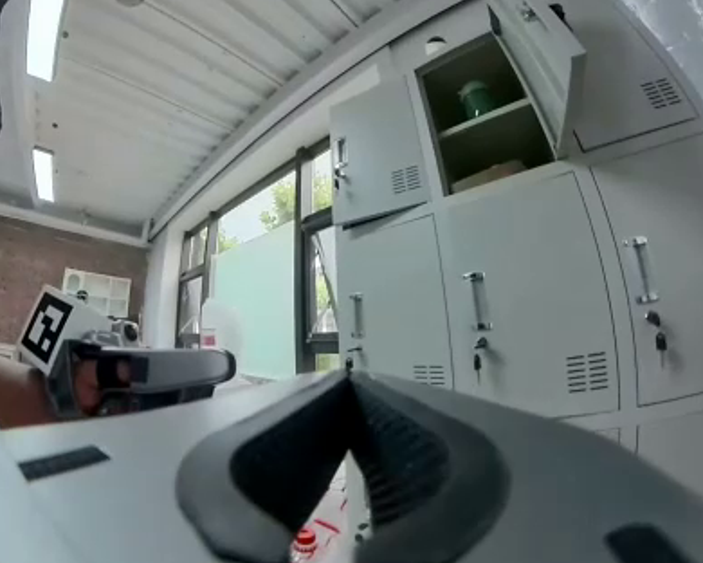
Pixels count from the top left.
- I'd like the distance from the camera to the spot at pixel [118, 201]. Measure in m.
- about 3.00 meters
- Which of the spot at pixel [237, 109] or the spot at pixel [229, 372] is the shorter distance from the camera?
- the spot at pixel [229, 372]
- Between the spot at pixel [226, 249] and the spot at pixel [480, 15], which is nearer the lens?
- the spot at pixel [480, 15]
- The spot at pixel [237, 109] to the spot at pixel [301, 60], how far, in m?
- about 0.72 meters
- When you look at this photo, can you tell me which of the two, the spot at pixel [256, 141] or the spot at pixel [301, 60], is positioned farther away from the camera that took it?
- the spot at pixel [256, 141]
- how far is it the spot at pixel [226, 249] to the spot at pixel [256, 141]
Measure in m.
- about 1.20 meters
